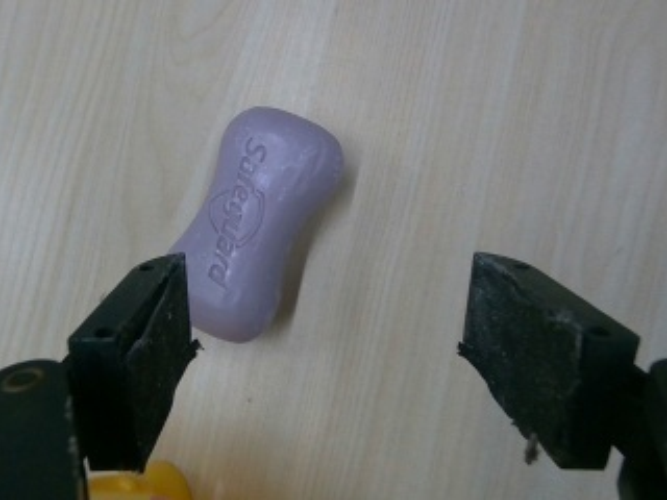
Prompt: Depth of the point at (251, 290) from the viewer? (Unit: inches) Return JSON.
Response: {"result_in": 6.5}

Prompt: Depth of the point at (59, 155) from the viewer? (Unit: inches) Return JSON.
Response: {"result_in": 8.4}

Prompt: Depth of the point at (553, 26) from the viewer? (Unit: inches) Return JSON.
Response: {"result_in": 7.8}

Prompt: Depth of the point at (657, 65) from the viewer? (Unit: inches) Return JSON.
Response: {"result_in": 7.5}

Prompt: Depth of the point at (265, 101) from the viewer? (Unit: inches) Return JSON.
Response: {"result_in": 8.1}

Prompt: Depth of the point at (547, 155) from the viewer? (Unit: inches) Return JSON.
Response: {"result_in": 7.5}

